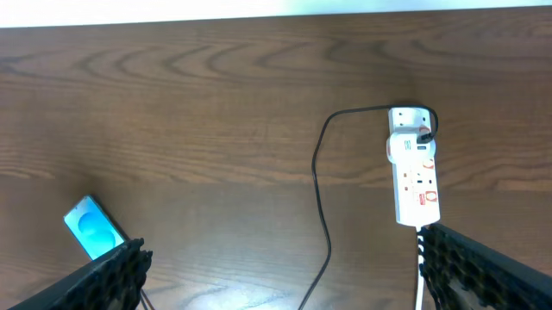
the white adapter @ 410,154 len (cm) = 19.8
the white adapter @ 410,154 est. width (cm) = 6.9
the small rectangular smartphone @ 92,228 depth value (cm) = 51.9
